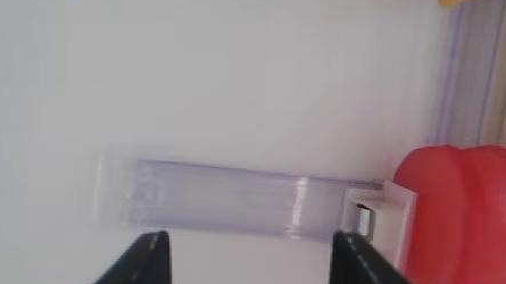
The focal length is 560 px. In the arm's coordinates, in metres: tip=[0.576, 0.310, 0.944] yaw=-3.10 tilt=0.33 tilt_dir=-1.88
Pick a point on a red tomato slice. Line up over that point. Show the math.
Red tomato slice: pixel (432, 170)
Where the gripper would land: (211, 160)
Gap right in the picture ≈ 0.094 m
Gap up in the picture ≈ 0.000 m
Picture right, in the arm's axes = (cos(yaw), sin(yaw)) = (cos(-3.10), sin(-3.10)) = (-0.999, -0.042)
Picture up, in the arm's axes = (-sin(yaw), cos(yaw)) = (0.042, -0.999)
Move = gap right * picture right + gap up * picture up = 0.094 * (-0.999, -0.042) + 0.000 * (0.042, -0.999) = (-0.094, -0.004) m
Goal = tip + move = (0.576, 0.310) + (-0.094, -0.004) = (0.482, 0.306) m
Length of the move = sqrt((-0.094)^2 + (-0.004)^2) = 0.094 m
Lined up already (within 0.02 m)? 0.094 >= 0.02, so no
